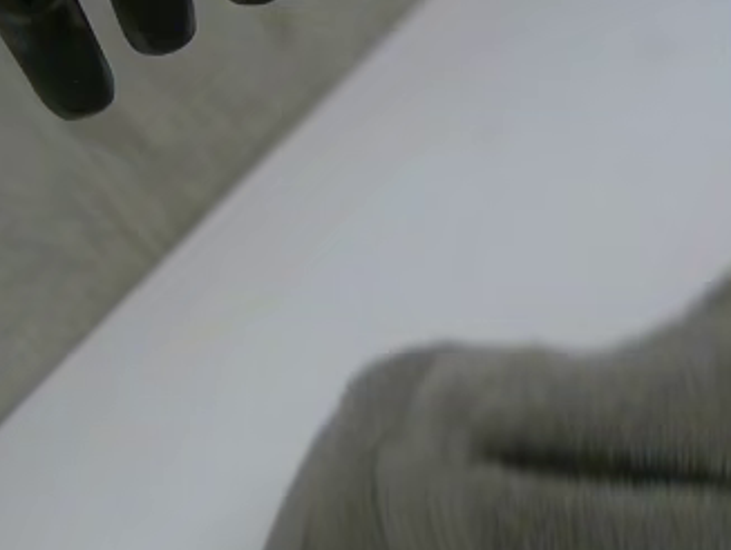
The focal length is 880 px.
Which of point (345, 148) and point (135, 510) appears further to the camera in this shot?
point (345, 148)

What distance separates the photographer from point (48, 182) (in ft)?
2.16

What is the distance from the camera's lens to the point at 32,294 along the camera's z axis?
0.66 meters

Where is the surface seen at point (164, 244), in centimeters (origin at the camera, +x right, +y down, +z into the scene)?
(-16.0, -2.3, 71.8)

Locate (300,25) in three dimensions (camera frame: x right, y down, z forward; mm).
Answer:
(-55, -217, 786)

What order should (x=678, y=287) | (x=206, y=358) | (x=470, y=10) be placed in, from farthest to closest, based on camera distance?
(x=470, y=10), (x=206, y=358), (x=678, y=287)

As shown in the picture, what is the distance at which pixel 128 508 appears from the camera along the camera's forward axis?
1.575ft

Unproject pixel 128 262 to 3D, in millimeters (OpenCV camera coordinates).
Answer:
(-184, -9, 701)

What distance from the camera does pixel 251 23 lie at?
29.72 inches

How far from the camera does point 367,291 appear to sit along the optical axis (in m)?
0.51

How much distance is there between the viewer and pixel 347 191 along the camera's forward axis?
625mm

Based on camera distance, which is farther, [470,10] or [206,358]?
[470,10]

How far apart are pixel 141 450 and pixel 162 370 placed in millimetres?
71

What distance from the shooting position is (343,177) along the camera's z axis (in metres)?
0.65

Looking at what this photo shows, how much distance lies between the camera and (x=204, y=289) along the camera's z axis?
632 millimetres

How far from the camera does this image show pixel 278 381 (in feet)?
1.62

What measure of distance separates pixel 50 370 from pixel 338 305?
0.881ft

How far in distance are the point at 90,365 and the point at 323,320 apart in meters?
0.21

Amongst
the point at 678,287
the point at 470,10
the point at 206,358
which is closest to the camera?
the point at 678,287

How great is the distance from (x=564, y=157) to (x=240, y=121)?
1.123ft

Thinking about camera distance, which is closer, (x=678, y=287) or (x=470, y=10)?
(x=678, y=287)

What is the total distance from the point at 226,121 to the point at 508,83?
25.4 cm

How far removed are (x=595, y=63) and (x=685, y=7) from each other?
0.07 meters
